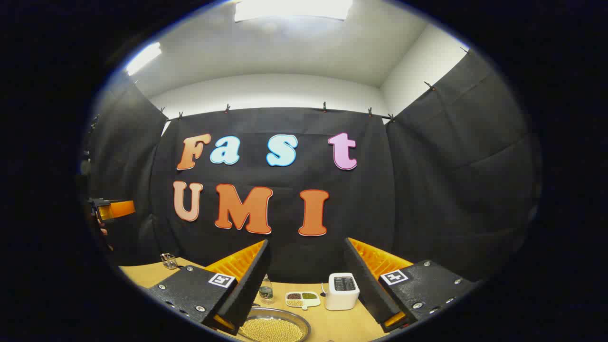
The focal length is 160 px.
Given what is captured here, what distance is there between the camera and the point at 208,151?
2.727 ft

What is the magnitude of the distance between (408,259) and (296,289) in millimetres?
670

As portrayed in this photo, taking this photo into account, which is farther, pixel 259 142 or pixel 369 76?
pixel 369 76

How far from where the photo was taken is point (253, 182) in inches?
33.51

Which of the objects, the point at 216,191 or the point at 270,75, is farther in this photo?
the point at 270,75

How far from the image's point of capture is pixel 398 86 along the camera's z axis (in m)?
1.63

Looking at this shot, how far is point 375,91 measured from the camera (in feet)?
7.33

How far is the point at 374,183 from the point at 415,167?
29.6cm

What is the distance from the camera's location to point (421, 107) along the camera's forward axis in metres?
0.70

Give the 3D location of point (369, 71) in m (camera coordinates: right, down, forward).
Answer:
(1.116, -2.018, 1.877)

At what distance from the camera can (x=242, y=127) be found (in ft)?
3.06

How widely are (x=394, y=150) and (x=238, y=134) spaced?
109.9 centimetres

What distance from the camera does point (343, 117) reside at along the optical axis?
1.05 meters

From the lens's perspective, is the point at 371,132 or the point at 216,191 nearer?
the point at 216,191

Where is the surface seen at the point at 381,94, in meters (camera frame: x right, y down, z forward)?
(1.392, -1.646, 2.140)

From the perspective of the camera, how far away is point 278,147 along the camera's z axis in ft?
3.05

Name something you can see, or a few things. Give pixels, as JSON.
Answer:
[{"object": "bottle", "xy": [266, 290]}, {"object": "pot", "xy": [273, 328]}, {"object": "white toaster", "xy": [342, 290]}]

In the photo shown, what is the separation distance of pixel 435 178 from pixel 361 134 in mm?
614
